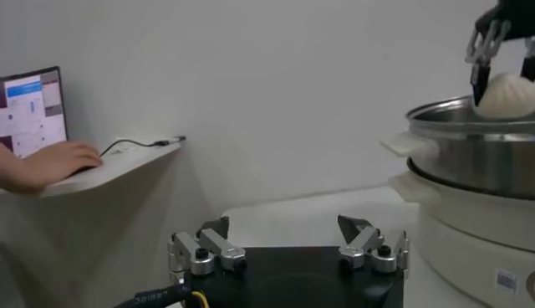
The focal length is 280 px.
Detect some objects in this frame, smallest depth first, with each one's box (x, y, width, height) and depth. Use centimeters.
- white electric steamer pot: [381, 97, 154, 211], 28.3 cm
- laptop: [0, 67, 68, 91], 72.7 cm

